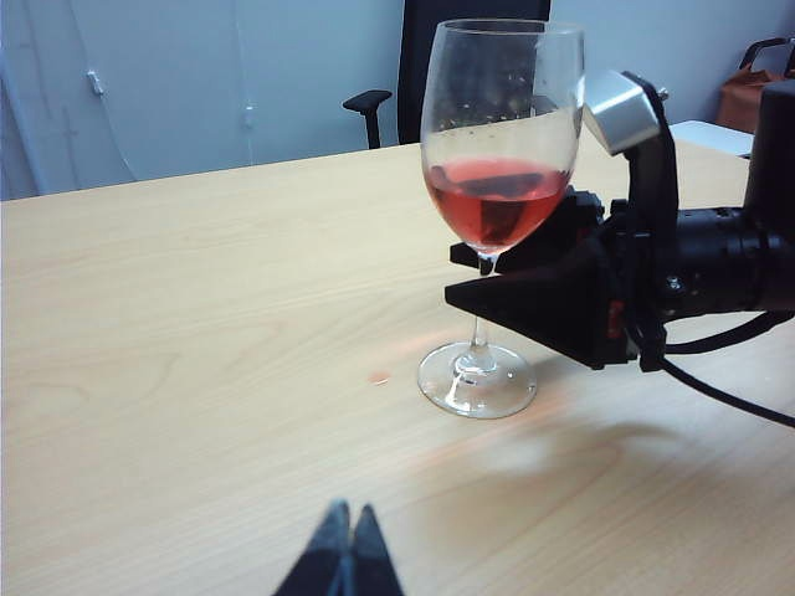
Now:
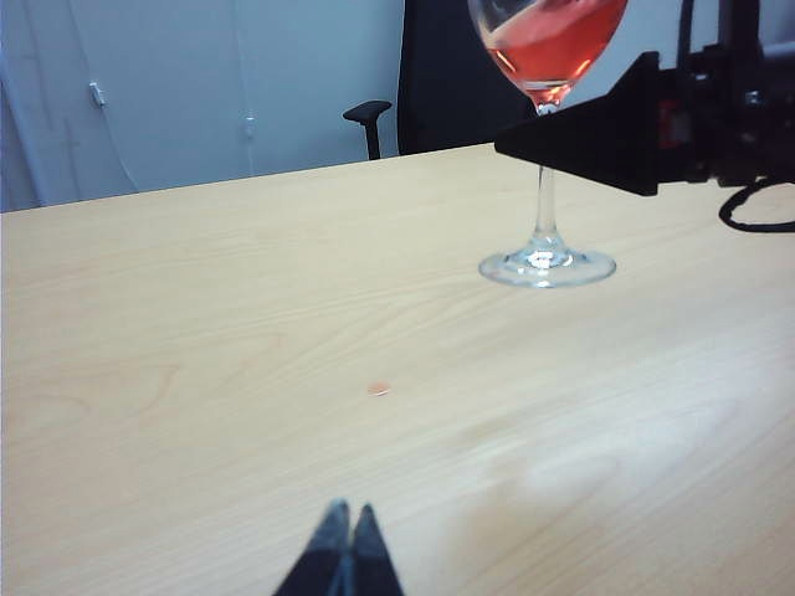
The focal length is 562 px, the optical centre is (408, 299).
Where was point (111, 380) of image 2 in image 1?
[110, 369]
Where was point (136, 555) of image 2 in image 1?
[135, 543]
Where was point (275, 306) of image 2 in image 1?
[274, 295]
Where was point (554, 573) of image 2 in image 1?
[553, 560]
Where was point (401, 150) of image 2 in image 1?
[402, 139]
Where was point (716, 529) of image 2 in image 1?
[714, 518]
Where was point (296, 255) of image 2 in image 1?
[295, 244]
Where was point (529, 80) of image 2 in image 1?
moved
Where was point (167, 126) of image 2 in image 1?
[165, 115]
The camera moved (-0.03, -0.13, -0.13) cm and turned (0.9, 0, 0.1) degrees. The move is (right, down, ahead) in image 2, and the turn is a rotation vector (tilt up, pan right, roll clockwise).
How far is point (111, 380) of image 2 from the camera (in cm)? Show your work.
Same point in image 1: (110, 369)
Lens distortion: small
Corrected for the turn = (110, 369) rotated by (-0.9, 0, -0.1) degrees = (110, 379)
Disparity in x = 110 - 111 = -1 px, too small to triangulate
Depth: about 36.2 cm
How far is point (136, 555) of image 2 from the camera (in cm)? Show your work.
Same point in image 1: (135, 543)
Lens distortion: small
Corrected for the turn = (135, 543) rotated by (-0.9, 0, -0.1) degrees = (134, 554)
Disparity in x = 134 - 136 = -2 px, too small to triangulate
Depth: about 25.5 cm
